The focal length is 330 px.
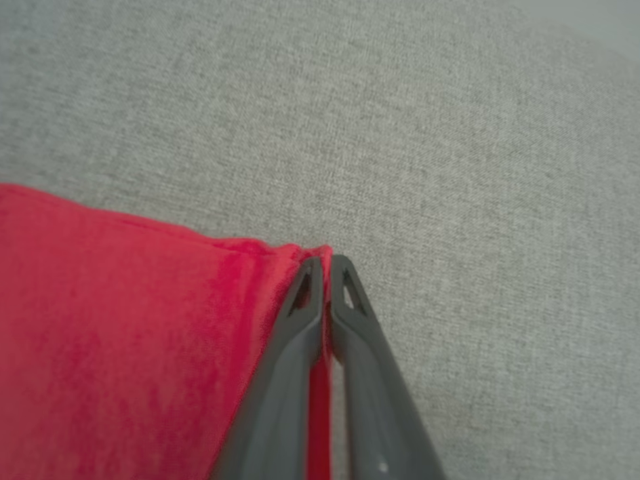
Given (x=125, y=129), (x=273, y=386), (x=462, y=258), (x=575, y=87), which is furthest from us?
(x=575, y=87)

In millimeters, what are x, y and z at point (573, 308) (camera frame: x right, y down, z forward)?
(98, 27, 129)

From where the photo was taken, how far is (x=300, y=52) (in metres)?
0.122

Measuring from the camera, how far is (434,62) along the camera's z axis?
139mm

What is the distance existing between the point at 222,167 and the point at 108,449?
3.15 inches

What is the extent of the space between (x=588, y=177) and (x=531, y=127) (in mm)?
35

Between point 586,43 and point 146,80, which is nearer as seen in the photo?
point 146,80

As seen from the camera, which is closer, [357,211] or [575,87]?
[357,211]

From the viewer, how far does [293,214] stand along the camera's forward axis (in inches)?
4.17

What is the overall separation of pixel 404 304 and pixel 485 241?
4.2 centimetres

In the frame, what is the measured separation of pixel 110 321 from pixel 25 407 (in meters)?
0.026

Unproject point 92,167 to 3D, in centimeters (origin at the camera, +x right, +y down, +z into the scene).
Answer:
(-6.5, -2.1, 9.3)

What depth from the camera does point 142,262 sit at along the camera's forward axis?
0.293ft

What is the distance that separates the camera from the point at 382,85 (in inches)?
5.03

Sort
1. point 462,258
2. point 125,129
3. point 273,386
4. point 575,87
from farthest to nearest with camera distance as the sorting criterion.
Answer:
point 575,87, point 462,258, point 125,129, point 273,386

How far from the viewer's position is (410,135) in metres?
0.126

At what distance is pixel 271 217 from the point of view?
0.104 metres

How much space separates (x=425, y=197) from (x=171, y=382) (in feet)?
0.325

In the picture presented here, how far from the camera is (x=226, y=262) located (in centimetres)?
9.6

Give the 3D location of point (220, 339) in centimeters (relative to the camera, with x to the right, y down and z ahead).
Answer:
(-2.7, 2.7, 9.0)

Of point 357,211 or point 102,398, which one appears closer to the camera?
point 102,398

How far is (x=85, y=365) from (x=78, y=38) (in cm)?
9.8

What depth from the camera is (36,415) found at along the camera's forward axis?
0.246 ft
